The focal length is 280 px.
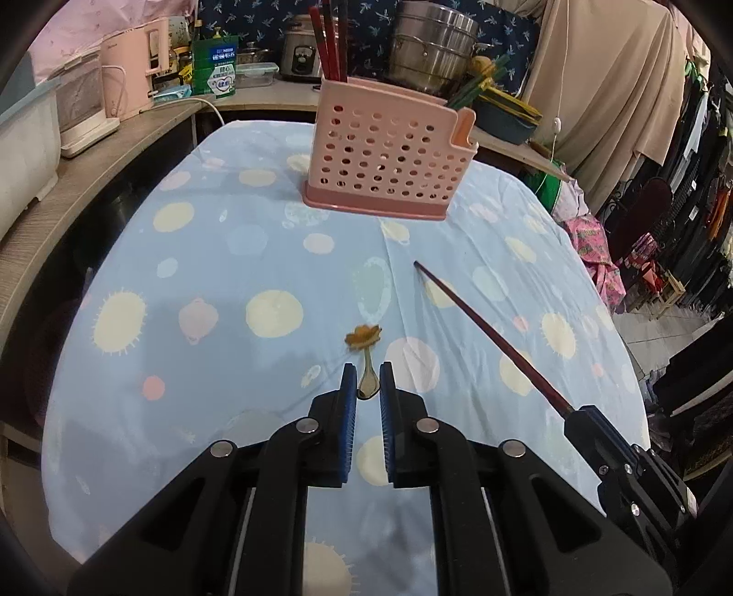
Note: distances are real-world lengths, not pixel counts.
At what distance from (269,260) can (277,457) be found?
0.207 metres

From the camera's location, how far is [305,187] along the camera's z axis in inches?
12.44

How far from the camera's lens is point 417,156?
0.270 meters

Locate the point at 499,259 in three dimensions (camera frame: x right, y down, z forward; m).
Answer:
(0.164, -0.048, 0.322)

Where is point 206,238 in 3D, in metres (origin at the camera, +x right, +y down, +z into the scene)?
(-0.160, -0.059, 0.245)

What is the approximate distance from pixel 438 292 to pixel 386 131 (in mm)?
167

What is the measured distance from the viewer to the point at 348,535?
128 mm

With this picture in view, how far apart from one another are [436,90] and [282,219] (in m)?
0.765

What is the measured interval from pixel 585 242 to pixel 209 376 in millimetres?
1114

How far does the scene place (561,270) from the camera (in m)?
0.354

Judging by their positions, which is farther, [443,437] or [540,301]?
[540,301]

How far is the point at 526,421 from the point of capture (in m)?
0.199

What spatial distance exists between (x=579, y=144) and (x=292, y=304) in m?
1.476

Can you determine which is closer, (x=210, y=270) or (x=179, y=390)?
(x=179, y=390)

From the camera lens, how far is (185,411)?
151 millimetres

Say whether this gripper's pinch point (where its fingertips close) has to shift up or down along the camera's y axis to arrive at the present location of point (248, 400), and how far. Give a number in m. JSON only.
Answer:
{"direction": "down", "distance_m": 0.034}

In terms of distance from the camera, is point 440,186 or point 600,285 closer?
point 440,186

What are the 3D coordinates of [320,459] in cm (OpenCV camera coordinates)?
(-1.3, 4.6, 7.0)

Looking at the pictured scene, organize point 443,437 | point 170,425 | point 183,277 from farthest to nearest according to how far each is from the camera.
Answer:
point 183,277 → point 170,425 → point 443,437

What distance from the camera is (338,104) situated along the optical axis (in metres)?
0.218

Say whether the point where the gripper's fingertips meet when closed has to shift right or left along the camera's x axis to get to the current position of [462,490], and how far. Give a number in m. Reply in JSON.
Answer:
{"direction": "right", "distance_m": 0.023}

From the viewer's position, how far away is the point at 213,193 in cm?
28.5

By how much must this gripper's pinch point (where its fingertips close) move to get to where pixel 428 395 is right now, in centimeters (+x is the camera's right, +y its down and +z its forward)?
(4.6, 3.9, 7.0)

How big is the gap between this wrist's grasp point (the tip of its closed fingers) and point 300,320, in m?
0.102

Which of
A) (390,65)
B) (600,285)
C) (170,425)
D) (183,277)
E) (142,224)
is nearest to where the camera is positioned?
(170,425)

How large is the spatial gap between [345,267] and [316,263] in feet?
0.088

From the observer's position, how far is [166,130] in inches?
13.68
